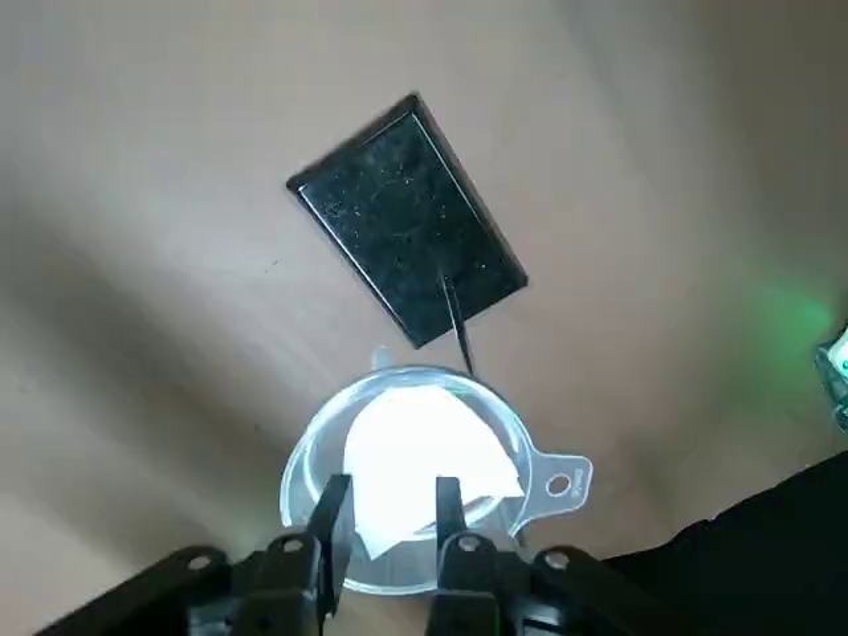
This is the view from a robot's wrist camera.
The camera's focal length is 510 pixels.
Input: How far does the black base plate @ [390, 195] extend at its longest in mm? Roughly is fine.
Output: around 200 mm
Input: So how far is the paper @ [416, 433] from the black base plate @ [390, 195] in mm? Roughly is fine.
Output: around 319 mm
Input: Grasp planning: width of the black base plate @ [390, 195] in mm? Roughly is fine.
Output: around 130 mm
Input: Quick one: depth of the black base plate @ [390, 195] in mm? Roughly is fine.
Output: around 448 mm
